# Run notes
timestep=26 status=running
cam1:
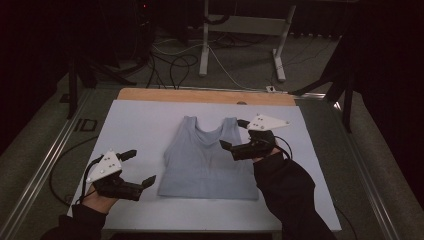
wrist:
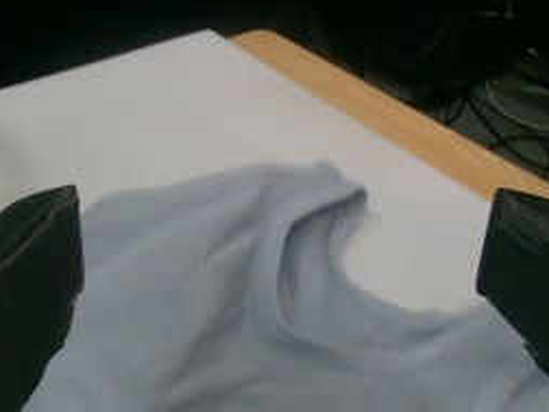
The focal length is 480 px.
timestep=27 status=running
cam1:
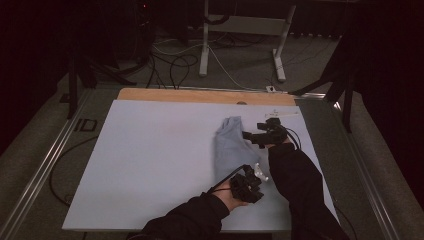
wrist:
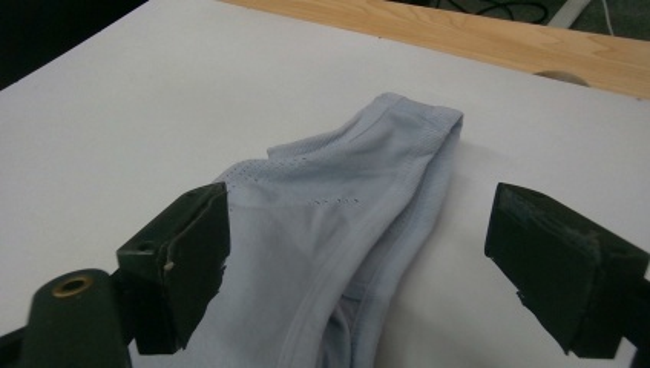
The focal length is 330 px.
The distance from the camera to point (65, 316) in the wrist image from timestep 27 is 2.1 in.
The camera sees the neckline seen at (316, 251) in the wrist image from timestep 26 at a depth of 13.2 in.
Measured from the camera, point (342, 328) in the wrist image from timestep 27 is 5.7 in away.
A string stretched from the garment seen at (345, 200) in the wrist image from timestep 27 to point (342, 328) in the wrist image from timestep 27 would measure 2.9 in.
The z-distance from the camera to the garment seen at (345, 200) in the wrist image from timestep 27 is 7.7 in.
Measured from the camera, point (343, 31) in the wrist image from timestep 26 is 62.9 in away.
